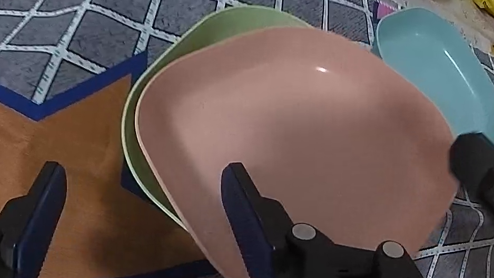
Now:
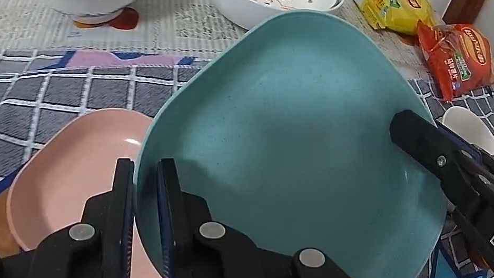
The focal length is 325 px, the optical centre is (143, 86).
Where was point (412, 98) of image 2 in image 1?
moved
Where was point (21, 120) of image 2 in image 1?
out of view
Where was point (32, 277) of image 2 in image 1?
on the gripper
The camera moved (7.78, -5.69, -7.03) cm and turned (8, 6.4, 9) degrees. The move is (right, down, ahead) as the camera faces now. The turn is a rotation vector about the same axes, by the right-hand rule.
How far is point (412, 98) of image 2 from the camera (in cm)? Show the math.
In image 1: it moved, so can't triangulate
Depth by eye ≈ 12.1 cm
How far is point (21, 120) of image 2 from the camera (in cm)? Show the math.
In image 1: out of view, so can't triangulate
Depth by eye ≈ 28.2 cm
